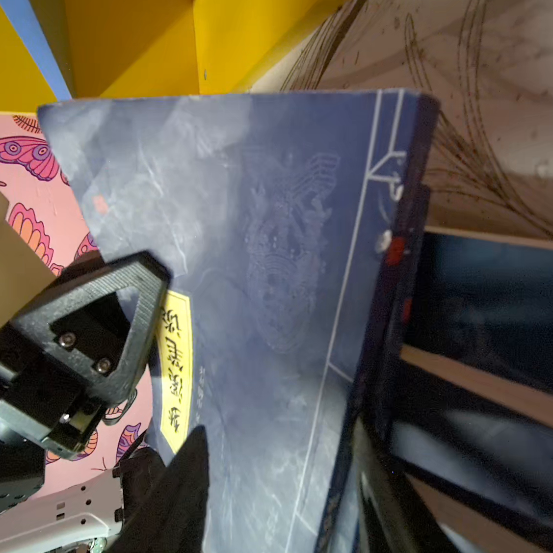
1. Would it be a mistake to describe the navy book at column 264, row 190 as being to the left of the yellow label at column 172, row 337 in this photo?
yes
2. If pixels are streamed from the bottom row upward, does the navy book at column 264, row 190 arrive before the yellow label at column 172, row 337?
no
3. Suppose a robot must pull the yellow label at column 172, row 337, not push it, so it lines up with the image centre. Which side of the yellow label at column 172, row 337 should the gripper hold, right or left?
right
